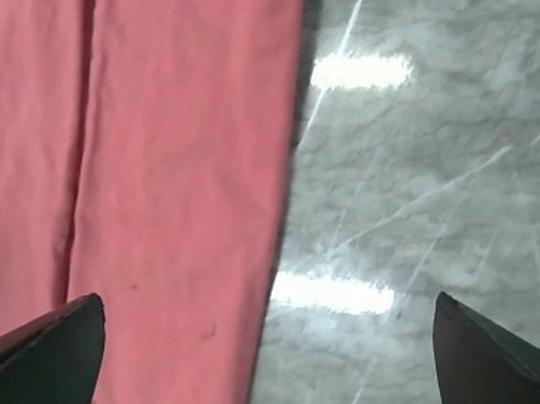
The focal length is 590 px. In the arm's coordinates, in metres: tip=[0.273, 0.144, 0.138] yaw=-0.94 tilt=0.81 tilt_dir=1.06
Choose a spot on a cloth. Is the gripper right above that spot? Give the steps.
Cloth: pixel (114, 26)
Spot straight below the gripper: (394, 238)
Gap right in the image ≈ -0.149 m
Gap up in the image ≈ 0.104 m
Image right, in the arm's axes = (cos(yaw), sin(yaw)) = (cos(-0.94), sin(-0.94)) = (0.590, -0.808)
Image up, in the arm's axes = (-sin(yaw), cos(yaw)) = (0.808, 0.590)
Move = gap right * image right + gap up * image up = -0.149 * (0.590, -0.808) + 0.104 * (0.808, 0.590) = (-0.004, 0.182) m
Goal = tip + move = (0.273, 0.144) + (-0.004, 0.182) = (0.269, 0.326) m
Length of the move = sqrt((-0.004)^2 + 0.182^2) = 0.182 m
Lined up (within 0.02 m)? 0.182 >= 0.02, so no
